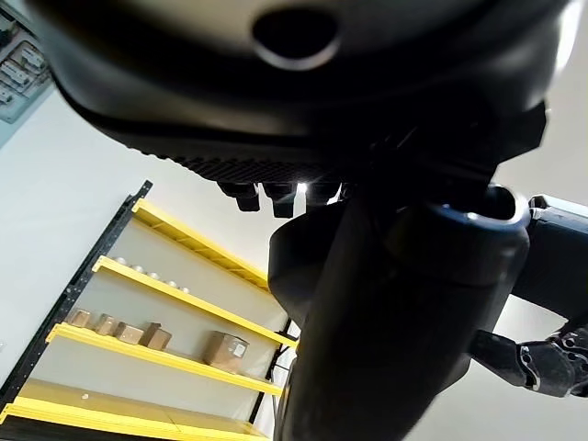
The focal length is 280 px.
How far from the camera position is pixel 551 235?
6.61 inches

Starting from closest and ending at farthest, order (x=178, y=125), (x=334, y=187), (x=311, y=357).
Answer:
(x=178, y=125) < (x=311, y=357) < (x=334, y=187)

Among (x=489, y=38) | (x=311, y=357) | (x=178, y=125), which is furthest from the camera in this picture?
(x=311, y=357)

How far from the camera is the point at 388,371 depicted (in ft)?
0.227

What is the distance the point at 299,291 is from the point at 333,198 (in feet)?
0.177

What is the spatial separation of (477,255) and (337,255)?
30 mm

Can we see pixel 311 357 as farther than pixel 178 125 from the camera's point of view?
Yes

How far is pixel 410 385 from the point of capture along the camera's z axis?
70 mm

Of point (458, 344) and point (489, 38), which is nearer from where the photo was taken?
point (489, 38)

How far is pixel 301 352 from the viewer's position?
0.088 metres

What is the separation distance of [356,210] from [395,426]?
69 mm

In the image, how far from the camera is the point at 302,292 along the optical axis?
151mm

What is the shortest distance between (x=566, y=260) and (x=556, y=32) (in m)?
0.179

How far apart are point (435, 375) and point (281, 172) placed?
0.218ft

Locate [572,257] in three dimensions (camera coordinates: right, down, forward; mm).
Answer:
(156, 15, 161)

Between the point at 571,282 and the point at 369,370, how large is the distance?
0.549ft

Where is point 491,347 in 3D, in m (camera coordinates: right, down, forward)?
(0.104, 0.066, 0.157)

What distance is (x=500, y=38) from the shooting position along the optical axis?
4.1 cm

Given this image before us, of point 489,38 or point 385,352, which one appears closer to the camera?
point 489,38

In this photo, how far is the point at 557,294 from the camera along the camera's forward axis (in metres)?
0.168

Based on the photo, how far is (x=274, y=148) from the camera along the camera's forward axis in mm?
66

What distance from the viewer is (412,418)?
81 millimetres

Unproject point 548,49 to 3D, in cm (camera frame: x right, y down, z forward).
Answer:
(3.6, -2.7, 4.1)
